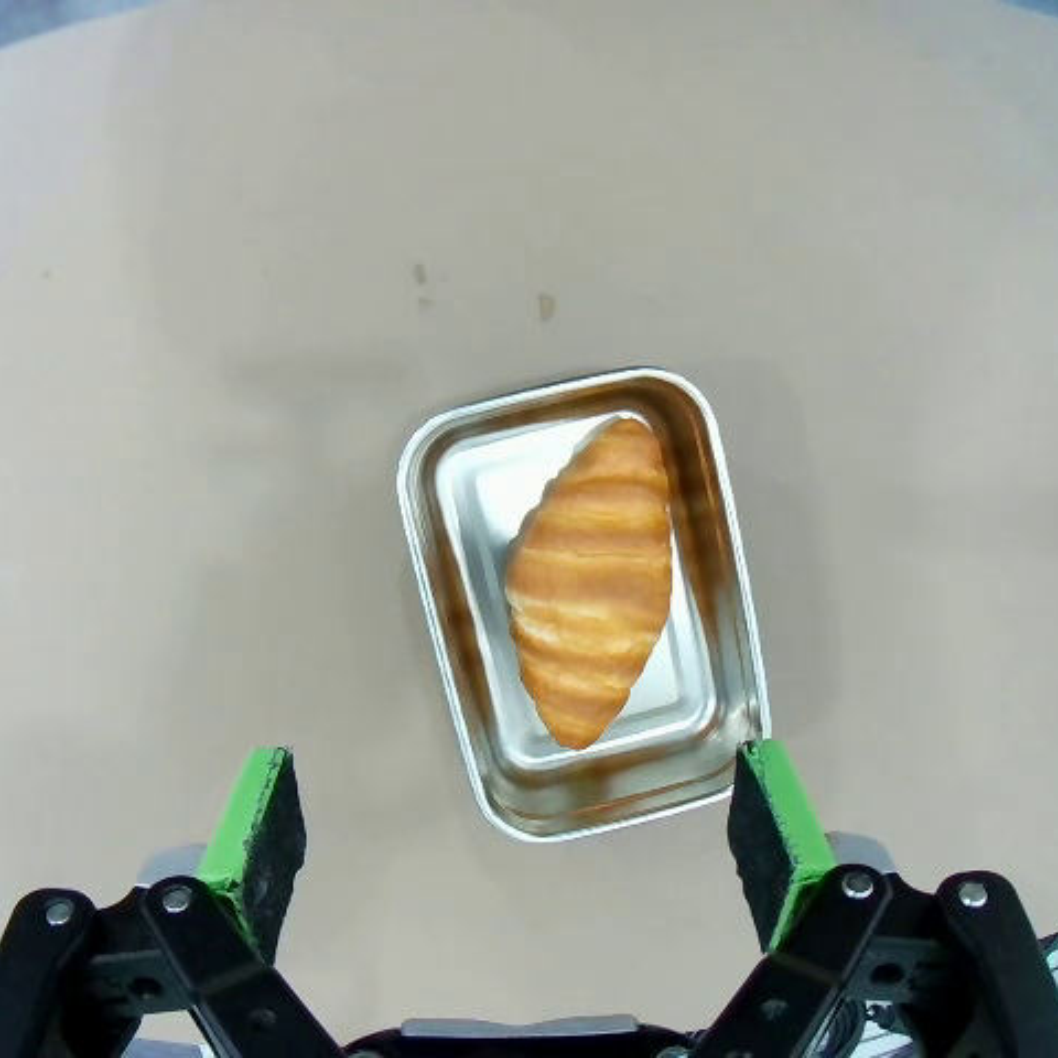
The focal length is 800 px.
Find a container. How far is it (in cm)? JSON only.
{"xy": [477, 468], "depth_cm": 35.4}
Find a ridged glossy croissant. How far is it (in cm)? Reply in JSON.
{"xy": [589, 563], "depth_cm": 31.9}
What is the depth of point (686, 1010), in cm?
39.7
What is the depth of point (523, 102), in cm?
33.2
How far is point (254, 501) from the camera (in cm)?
35.7
